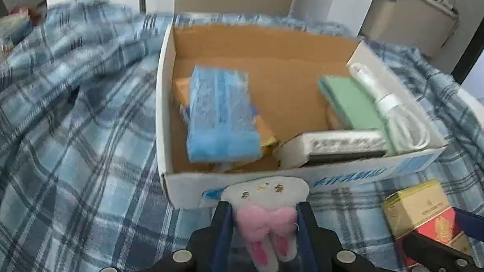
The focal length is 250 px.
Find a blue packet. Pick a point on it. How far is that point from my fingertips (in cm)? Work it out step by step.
Where the fingertips would meet: at (263, 209), depth ≈ 13.1 cm
Blue packet: at (223, 132), depth ≈ 13.6 cm
Forward = object depth - fingertip depth = 13.6 - 13.1 = 0.5 cm
Right of the fingertips ≈ -2.2 cm
Down from the fingertips ≈ -4.1 cm
Distance = √(forward² + right² + down²) = √(0.5² + (-2.2)² + (-4.1)²) = 4.7 cm
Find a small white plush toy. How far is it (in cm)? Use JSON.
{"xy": [264, 203], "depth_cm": 11.6}
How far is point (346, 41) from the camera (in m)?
0.292
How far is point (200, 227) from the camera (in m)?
0.146
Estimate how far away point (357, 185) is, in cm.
19.2
